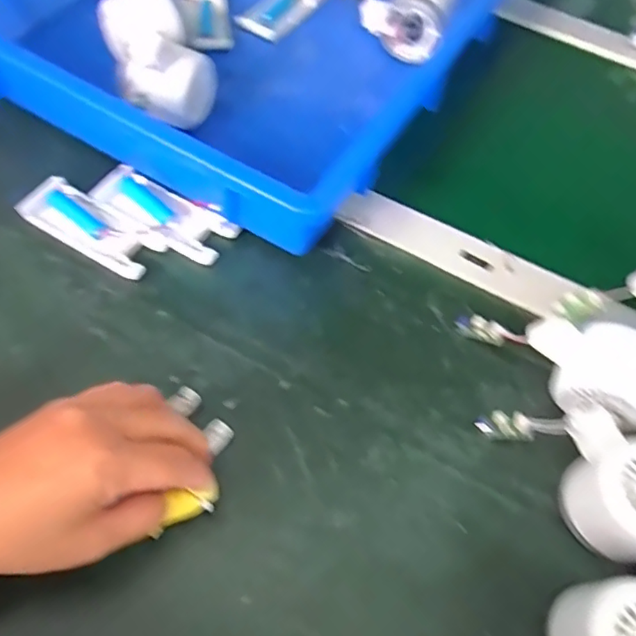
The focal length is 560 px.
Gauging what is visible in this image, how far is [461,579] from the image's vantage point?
12.52 inches

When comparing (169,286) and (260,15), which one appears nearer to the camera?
(169,286)

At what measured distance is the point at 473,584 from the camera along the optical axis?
317 millimetres

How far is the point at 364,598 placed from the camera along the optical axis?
312 mm

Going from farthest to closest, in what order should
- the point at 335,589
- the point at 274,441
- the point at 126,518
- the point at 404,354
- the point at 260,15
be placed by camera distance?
the point at 260,15 > the point at 404,354 > the point at 274,441 > the point at 335,589 > the point at 126,518

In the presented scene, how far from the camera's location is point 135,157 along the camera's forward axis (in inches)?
16.80

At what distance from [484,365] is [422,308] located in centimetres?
5.9

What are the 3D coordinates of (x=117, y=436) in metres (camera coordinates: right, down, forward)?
(-0.096, 0.057, 0.264)

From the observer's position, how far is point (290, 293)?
1.311ft

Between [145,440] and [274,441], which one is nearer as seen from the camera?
[145,440]

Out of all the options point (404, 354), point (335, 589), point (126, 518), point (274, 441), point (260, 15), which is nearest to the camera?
point (126, 518)

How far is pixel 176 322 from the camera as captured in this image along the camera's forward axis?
0.379 m

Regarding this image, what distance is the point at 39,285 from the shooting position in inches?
14.91

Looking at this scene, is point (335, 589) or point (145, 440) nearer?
point (145, 440)

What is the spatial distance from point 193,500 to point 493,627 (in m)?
0.177

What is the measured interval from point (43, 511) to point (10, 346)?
160mm

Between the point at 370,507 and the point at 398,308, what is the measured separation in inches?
5.55

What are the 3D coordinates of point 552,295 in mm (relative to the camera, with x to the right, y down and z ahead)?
(173, -17, 415)

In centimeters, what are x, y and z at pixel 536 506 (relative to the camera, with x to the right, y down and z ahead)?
(13.4, 11.5, 34.2)

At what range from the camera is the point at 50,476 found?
0.241 meters

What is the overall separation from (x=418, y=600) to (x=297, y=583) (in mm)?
69

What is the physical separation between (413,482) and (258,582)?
0.109 m

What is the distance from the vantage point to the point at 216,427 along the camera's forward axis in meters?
0.335
